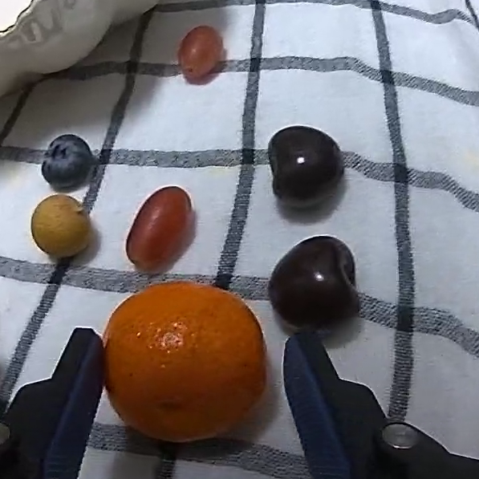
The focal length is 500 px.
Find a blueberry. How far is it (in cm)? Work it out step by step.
Location: (66, 164)
Edge pixels: (45, 151), (90, 174)
Apparent span = sqrt((90 - 45)^2 + (174 - 151)^2) = 51 px
True span ≈ 2.1 cm
Depth = focal length * true span / apparent span = 500 * 2.1 / 51 = 20.6 cm
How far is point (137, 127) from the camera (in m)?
0.207
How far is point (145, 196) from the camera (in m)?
0.186
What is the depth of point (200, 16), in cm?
24.1
